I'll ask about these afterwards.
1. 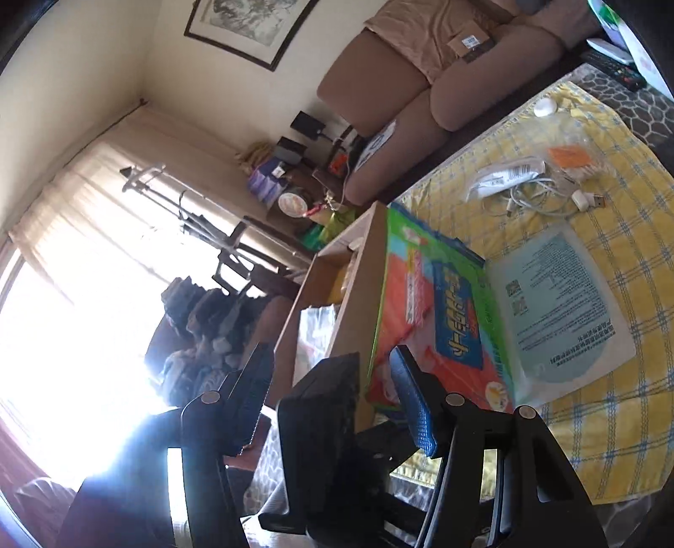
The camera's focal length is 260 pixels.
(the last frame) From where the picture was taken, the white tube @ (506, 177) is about 249 mm away.
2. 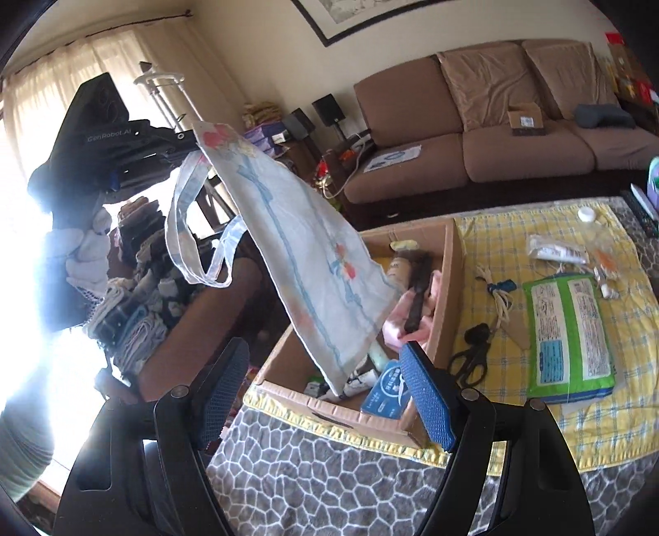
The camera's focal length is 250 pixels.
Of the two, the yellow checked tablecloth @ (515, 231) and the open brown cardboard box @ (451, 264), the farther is the yellow checked tablecloth.
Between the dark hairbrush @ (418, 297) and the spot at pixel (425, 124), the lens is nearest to the dark hairbrush @ (418, 297).
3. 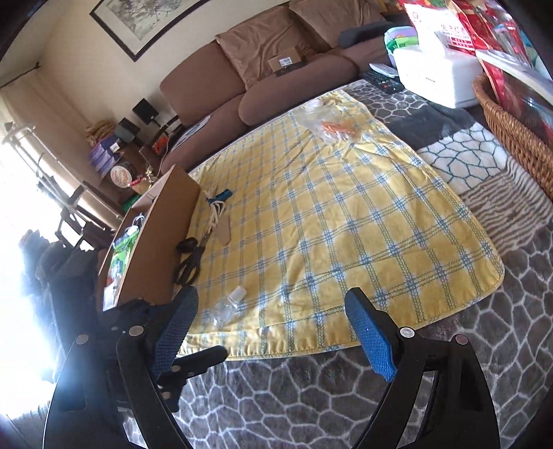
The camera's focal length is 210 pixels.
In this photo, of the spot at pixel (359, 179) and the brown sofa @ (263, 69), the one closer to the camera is the spot at pixel (359, 179).
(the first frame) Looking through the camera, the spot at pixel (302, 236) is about 2127 mm away.
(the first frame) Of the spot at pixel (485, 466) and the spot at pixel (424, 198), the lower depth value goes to the spot at pixel (485, 466).
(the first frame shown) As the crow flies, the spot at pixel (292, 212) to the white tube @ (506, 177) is 1857 mm.
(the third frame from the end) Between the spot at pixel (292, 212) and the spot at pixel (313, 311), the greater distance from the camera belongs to the spot at pixel (292, 212).
